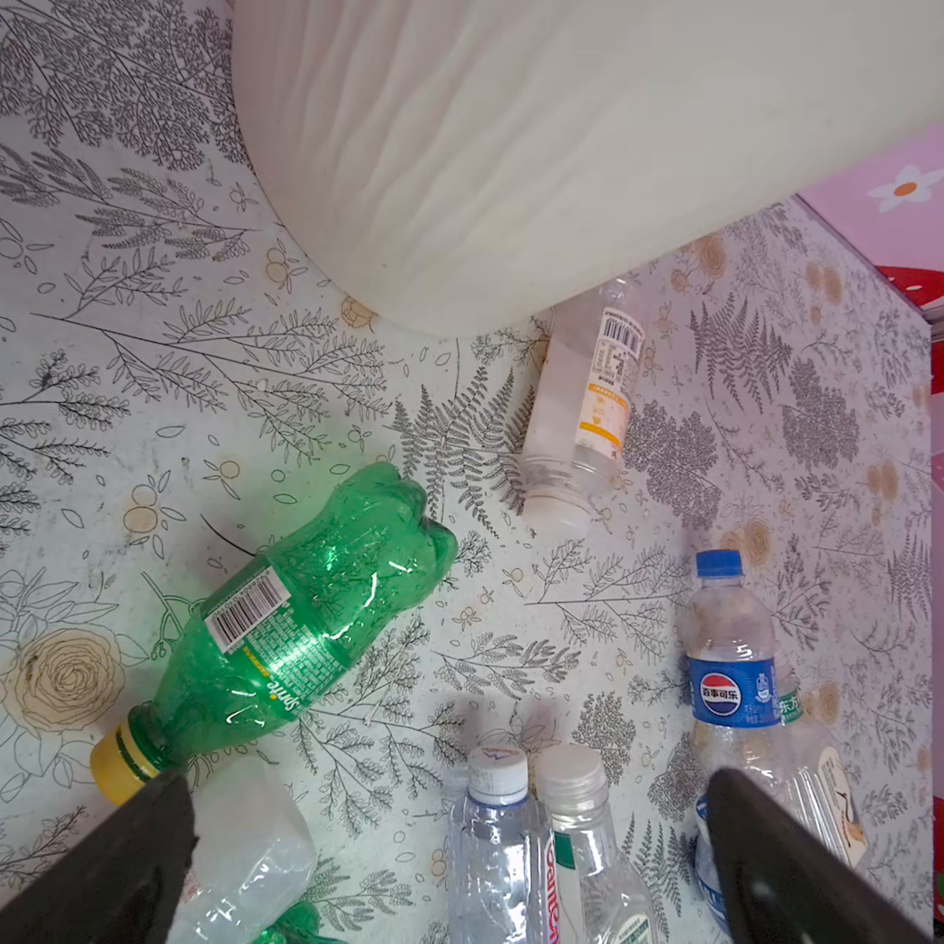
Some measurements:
> how wide would u say the green bottle at x=284, y=627 is
[a] 2 inches [b] 4 inches [c] 16 inches [d] 8 inches
a
> From where the camera stands, is the green bottle at x=284, y=627 or the white-labelled bottle at x=588, y=381 closer?
[a] the white-labelled bottle [b] the green bottle
b
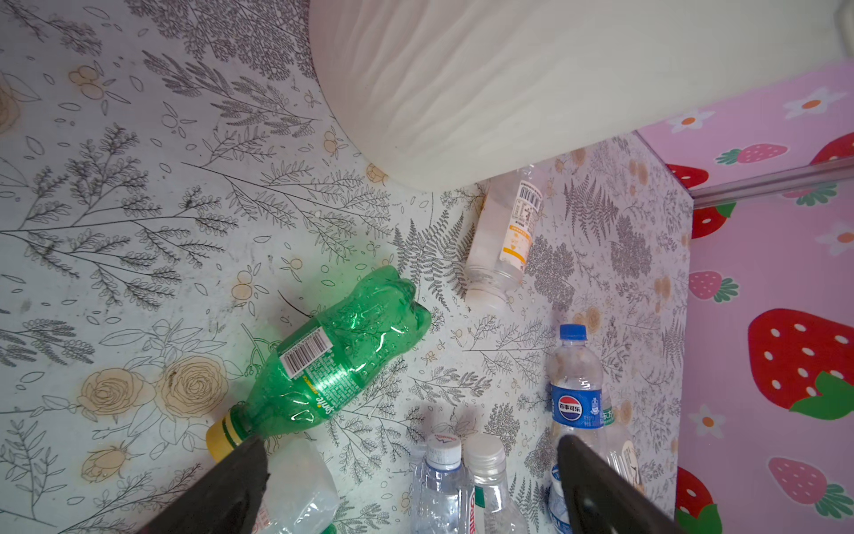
> From where the camera stands, is the green bottle at x=339, y=349 or the white-labelled bottle at x=496, y=262 closer?
[a] the white-labelled bottle [b] the green bottle
b
